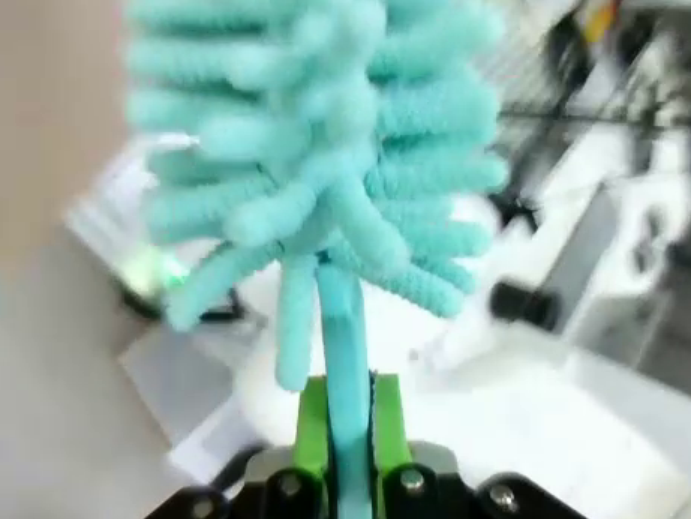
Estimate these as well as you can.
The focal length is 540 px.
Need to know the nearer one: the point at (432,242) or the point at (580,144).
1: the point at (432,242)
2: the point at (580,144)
1
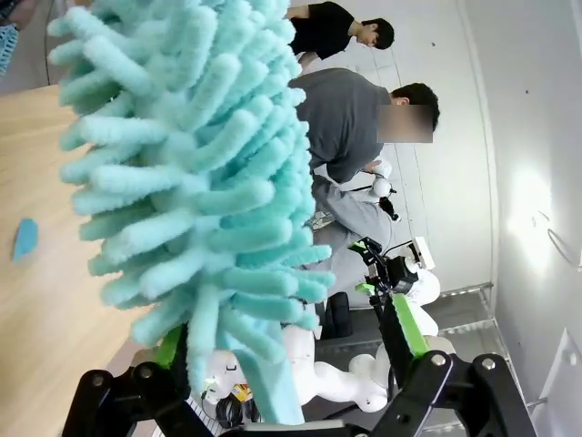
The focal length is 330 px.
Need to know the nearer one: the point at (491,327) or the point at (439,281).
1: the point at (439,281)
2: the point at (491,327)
2
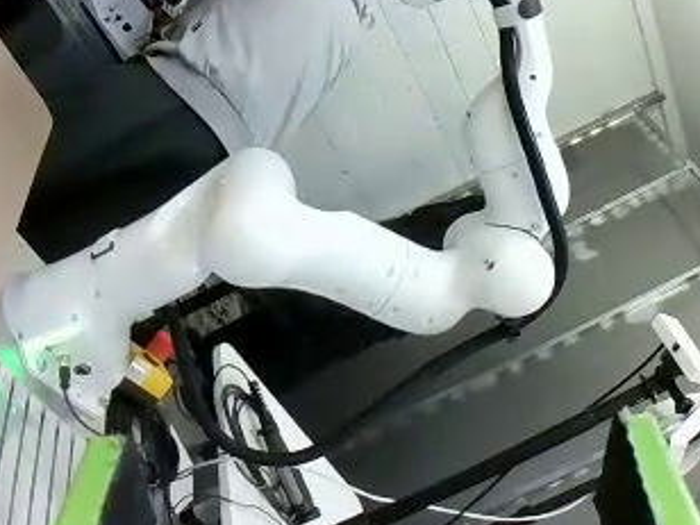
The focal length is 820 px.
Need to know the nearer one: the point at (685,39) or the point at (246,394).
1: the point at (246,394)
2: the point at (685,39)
1
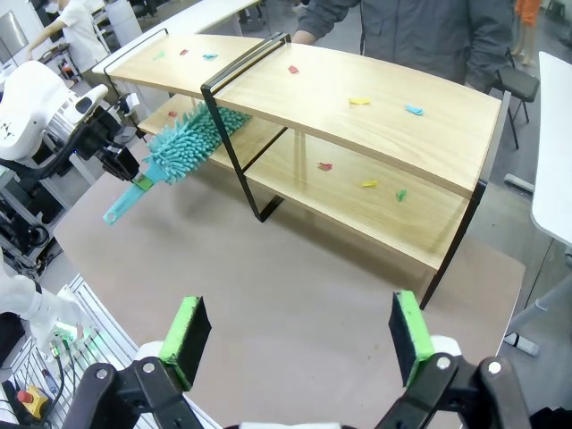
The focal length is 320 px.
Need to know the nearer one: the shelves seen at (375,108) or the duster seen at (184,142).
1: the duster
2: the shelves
2
